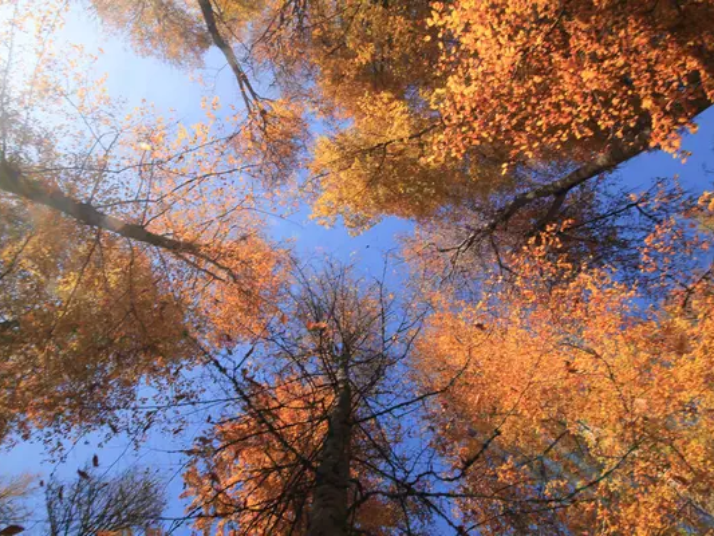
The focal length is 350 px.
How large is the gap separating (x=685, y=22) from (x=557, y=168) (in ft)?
20.5

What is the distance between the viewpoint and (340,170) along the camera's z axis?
31.1 feet

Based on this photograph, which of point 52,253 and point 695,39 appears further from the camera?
point 52,253

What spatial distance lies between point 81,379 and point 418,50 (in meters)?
11.6

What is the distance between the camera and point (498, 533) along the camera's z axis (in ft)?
22.6

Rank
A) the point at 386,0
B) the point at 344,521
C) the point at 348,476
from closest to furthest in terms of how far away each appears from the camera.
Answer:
the point at 344,521, the point at 348,476, the point at 386,0

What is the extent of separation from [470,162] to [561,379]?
6564mm

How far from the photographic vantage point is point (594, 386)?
9348 millimetres

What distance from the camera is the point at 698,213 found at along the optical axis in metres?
9.22

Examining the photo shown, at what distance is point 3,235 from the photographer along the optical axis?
21.7 ft

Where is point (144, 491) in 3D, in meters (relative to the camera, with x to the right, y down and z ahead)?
(-5.59, 5.84, 9.10)

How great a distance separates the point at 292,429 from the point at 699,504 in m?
9.13

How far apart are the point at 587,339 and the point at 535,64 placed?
7.81 meters

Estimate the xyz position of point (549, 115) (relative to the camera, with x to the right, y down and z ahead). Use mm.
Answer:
(3134, -2476, 5791)

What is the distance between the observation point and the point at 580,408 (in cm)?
986

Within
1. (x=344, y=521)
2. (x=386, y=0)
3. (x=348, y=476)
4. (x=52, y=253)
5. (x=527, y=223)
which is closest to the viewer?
(x=344, y=521)

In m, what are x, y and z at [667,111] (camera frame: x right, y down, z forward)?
(4.57, -2.30, 5.28)

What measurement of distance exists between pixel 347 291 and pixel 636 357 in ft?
26.1

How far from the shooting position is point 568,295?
33.0ft

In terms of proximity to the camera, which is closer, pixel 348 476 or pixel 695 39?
pixel 348 476

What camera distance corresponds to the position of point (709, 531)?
8.38 m

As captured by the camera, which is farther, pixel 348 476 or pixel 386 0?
pixel 386 0

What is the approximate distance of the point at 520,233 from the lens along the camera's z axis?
35.7 ft
